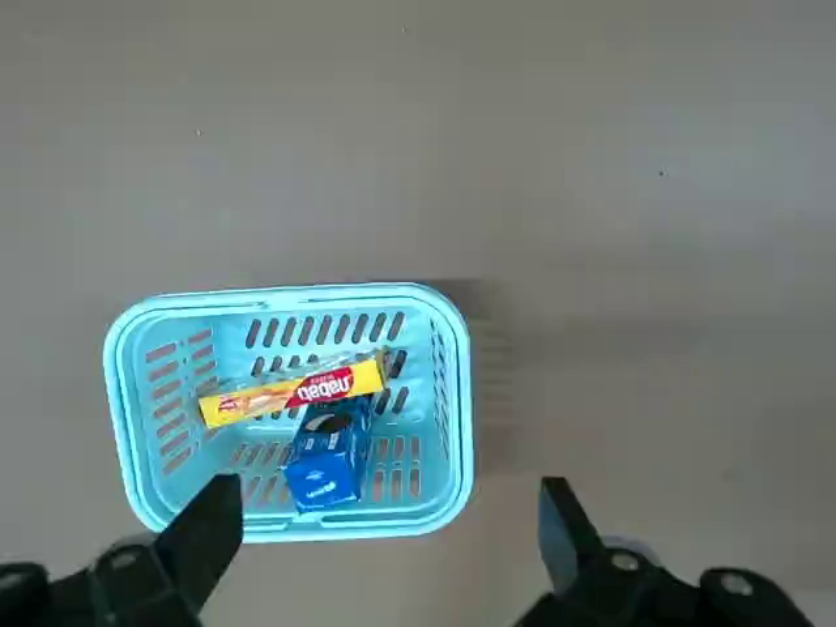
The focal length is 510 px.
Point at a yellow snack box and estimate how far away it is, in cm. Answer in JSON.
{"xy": [344, 375], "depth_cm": 53.1}
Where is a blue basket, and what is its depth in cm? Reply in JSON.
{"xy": [173, 345], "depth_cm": 51.9}
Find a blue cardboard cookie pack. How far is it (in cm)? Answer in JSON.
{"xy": [323, 469], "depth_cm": 46.5}
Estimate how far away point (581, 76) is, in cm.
56.6
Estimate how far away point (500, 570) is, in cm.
67.9
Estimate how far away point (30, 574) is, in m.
0.094
